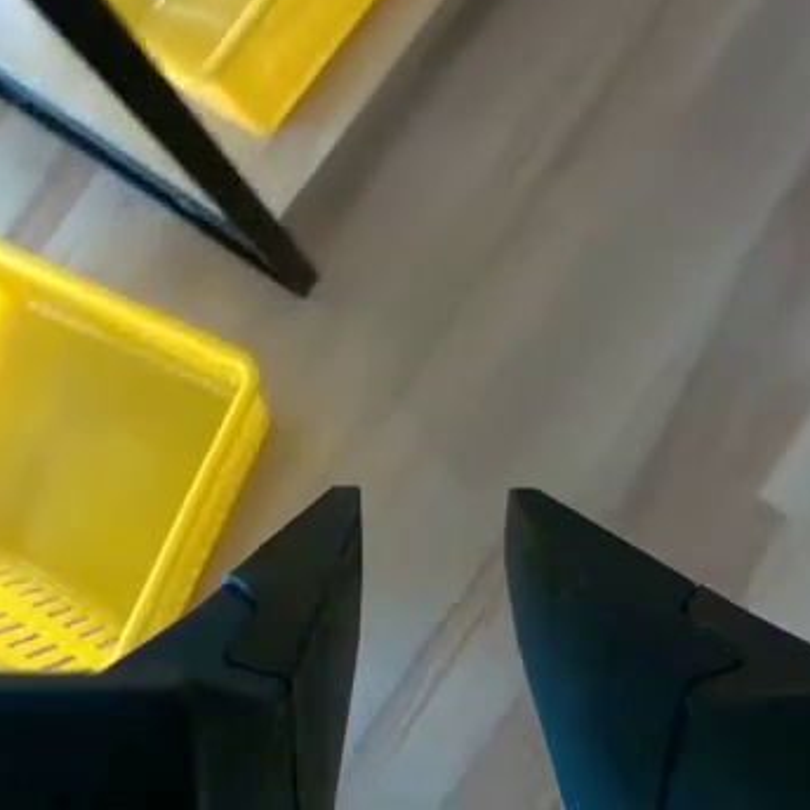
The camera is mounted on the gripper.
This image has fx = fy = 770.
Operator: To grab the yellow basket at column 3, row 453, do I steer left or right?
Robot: left
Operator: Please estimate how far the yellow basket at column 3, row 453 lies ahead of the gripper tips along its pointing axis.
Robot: 6.6 inches
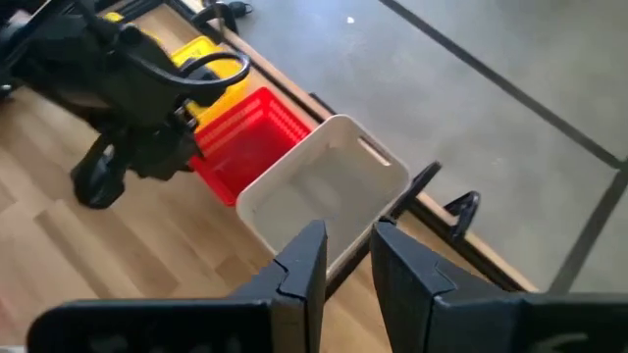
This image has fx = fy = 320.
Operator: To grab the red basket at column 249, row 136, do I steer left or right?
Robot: left
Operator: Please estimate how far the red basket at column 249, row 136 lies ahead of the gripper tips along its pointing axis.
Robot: 16.7 inches
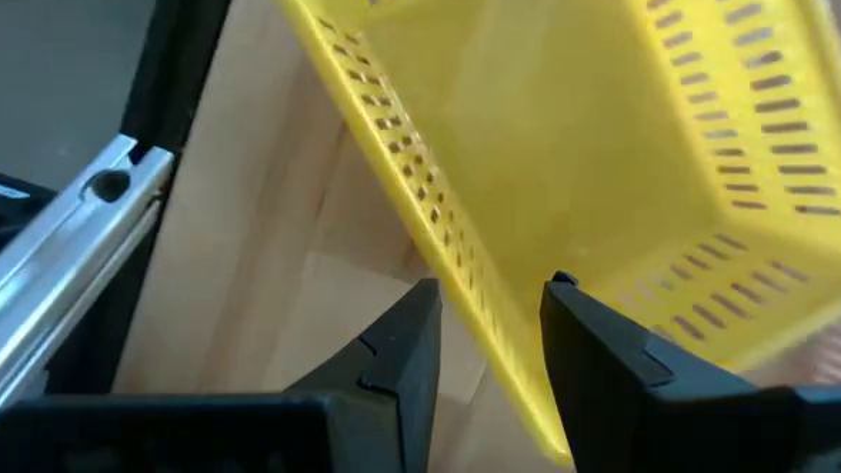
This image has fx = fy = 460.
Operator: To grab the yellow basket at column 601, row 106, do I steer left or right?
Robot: right
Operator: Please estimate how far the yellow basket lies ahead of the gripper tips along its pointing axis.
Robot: 3.1 inches
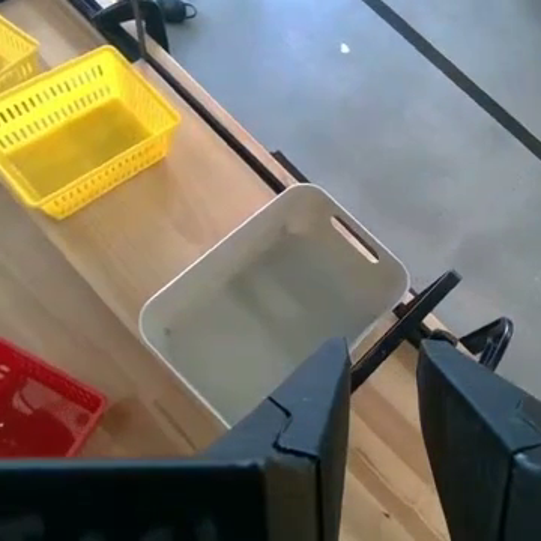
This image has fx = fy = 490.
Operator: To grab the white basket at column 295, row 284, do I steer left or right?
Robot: left
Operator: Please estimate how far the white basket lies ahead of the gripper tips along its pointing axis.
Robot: 14.1 inches
